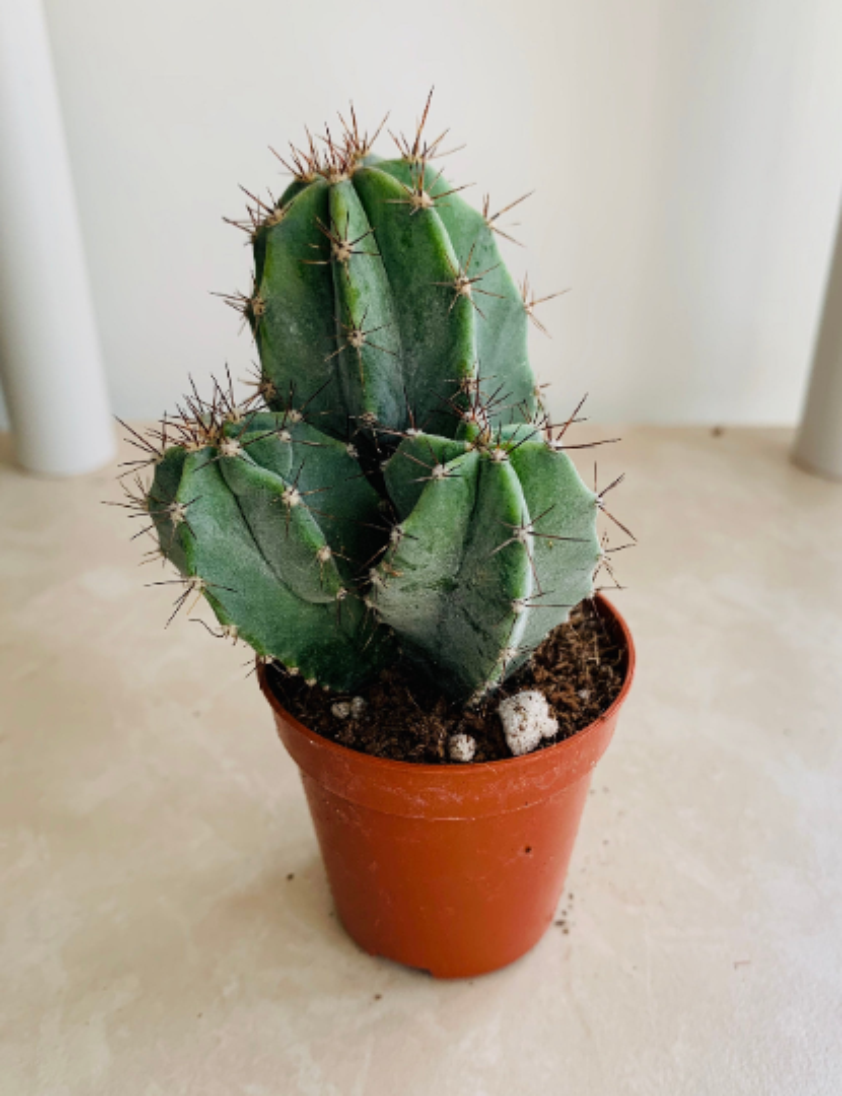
**If I'm looking through this camera, how far away is the cactus crown at (x=376, y=439)?**
31.2 cm

**Does the pot rim at (x=475, y=764) sit beyond the 50 cm mark from the camera?**
No

**I want the one farther from the camera, the point at (x=796, y=790) or the point at (x=193, y=569).**
The point at (x=796, y=790)

